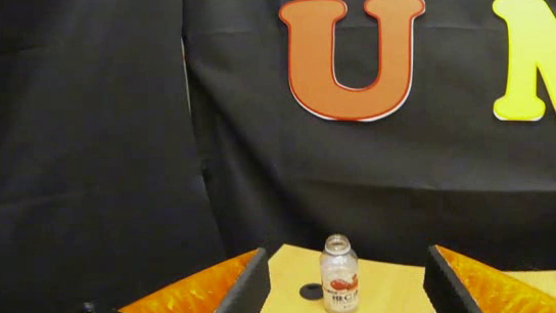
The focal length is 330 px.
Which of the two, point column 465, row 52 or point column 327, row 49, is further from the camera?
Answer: point column 327, row 49
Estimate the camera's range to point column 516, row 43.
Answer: 491 mm
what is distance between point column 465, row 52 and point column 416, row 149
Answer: 257 mm
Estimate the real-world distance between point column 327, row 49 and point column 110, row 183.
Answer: 609 mm
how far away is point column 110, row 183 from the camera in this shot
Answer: 698 mm
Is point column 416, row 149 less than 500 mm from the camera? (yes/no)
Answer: no
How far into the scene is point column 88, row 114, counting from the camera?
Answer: 638 mm
